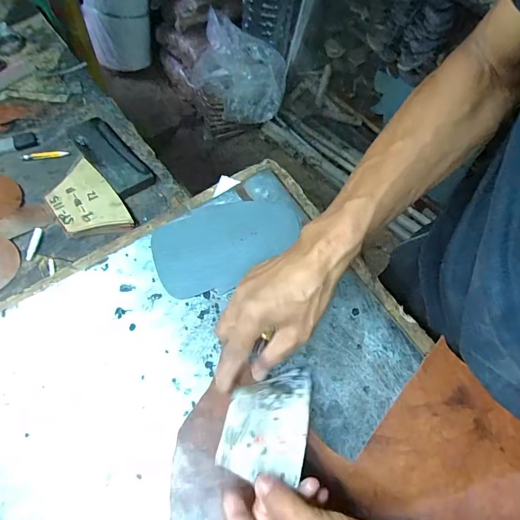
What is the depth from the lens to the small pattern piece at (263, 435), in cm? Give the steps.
Edge pixels: (294, 368), (294, 488)
Physical span across the line of sight ≈ 10.6 cm
Apparent span = 488 - 368 = 120 px
Focal length ≈ 390 px
Depth = focal length * physical span / apparent span = 390 * 10.6 / 120 = 34.5 cm
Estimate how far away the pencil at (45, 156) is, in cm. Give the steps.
Edge pixels: (21, 157), (69, 153)
Physical span across the line of sight ≈ 6.7 cm
Apparent span = sqrt((69 - 21)^2 + (157 - 153)^2) = 48 px
Depth = focal length * physical span / apparent span = 390 * 6.7 / 48 = 54.4 cm
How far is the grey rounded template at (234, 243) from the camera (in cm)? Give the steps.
Edge pixels: (160, 280), (292, 210)
Physical span across the line of sight ≈ 16.9 cm
Apparent span = sqrt((292 - 160)^2 + (280 - 210)^2) = 149 px
Depth = focal length * physical span / apparent span = 390 * 16.9 / 149 = 44.2 cm
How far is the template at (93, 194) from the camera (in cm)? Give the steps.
Edge pixels: (80, 159), (134, 227)
Physical span across the line of sight ≈ 11.0 cm
Apparent span = sqrt((134 - 80)^2 + (227 - 159)^2) = 87 px
Depth = focal length * physical span / apparent span = 390 * 11.0 / 87 = 49.3 cm
